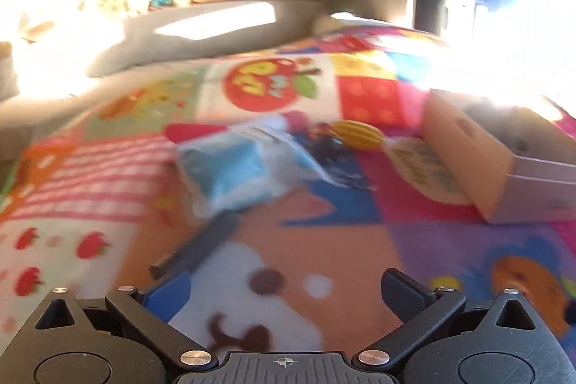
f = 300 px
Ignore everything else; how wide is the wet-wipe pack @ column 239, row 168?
Roughly 6.7 centimeters
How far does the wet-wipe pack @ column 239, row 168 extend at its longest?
Roughly 10.2 centimeters
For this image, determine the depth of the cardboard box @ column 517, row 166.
Roughly 18.9 centimeters
